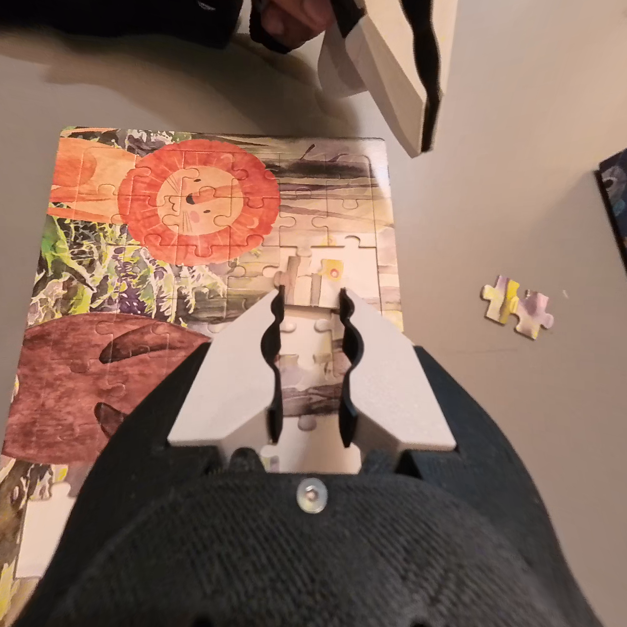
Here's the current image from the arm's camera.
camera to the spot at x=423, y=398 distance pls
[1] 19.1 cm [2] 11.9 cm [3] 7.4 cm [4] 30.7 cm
3
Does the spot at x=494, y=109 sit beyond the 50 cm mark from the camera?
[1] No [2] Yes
1
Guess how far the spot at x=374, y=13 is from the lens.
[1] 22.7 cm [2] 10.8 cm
2
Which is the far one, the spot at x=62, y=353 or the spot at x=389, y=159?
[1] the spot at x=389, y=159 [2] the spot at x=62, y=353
1
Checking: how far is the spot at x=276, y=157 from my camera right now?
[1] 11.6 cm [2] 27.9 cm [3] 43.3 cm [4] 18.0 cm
4
